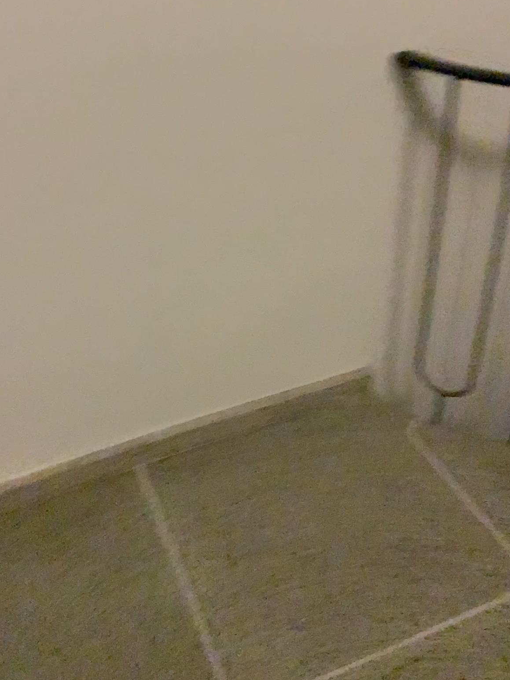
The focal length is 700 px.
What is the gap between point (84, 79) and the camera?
4.16 feet

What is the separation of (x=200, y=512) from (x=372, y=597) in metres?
0.44

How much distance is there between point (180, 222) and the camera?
4.97ft

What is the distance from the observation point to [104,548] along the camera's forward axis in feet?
5.28

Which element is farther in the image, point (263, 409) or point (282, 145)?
point (263, 409)

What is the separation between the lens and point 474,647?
1.39 metres

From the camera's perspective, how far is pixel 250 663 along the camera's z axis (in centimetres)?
138

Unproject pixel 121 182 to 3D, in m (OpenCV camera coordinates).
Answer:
(-0.27, -0.32, 1.41)

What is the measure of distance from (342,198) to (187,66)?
0.50m

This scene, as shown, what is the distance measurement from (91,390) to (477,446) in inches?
38.7

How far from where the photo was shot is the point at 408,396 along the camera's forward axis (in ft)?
6.76

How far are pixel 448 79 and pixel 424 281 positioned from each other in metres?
0.55

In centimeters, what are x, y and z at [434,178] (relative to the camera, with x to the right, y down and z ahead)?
(45, -40, 174)

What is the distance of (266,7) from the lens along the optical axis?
52.2 inches

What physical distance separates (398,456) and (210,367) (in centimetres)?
53

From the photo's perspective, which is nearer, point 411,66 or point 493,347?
point 411,66

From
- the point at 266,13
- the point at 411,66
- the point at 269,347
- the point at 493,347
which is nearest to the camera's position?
the point at 266,13

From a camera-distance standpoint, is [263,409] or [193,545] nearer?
[193,545]

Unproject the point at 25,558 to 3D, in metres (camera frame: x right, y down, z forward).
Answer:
(-0.51, 0.49, 1.59)

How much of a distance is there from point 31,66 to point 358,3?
66 centimetres

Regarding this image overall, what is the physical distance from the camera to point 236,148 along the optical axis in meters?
1.47

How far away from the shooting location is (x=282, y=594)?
4.90ft

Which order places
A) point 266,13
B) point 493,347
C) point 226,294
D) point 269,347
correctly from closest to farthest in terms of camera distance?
1. point 266,13
2. point 226,294
3. point 269,347
4. point 493,347
